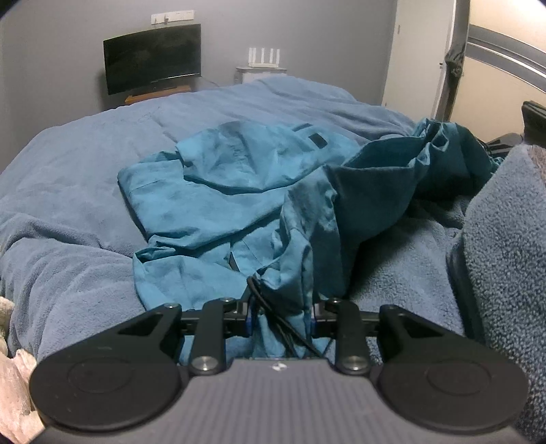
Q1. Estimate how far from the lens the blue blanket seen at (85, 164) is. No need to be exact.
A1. 2 feet

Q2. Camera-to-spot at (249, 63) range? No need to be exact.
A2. 7 feet

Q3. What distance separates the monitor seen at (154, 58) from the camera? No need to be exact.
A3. 5 feet

